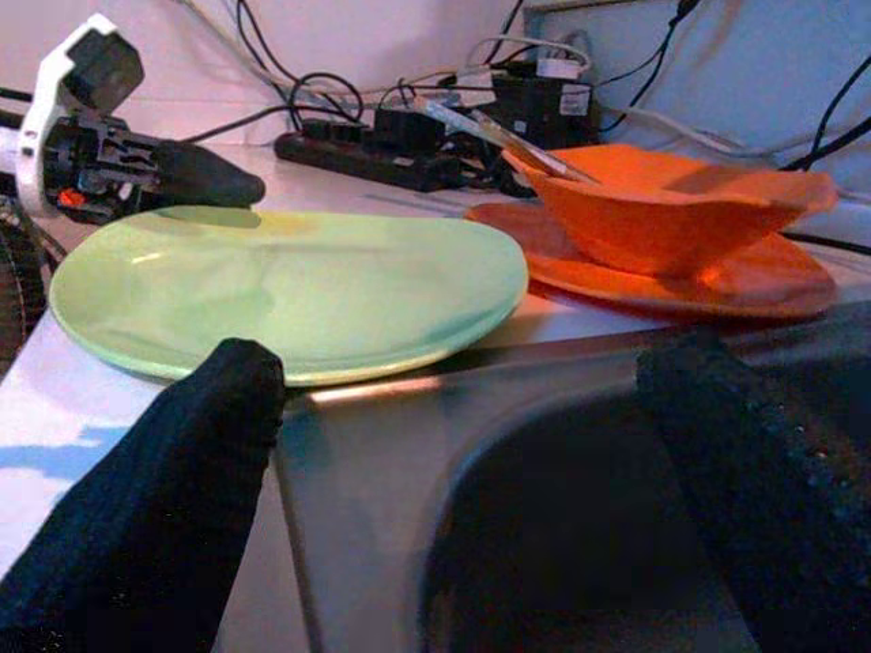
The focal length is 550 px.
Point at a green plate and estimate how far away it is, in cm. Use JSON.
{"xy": [355, 298], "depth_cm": 26.3}
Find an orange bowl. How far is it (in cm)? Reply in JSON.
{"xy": [663, 214], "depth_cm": 28.7}
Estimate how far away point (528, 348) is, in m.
0.25
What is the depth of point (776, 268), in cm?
34.2
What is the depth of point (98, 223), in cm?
30.9
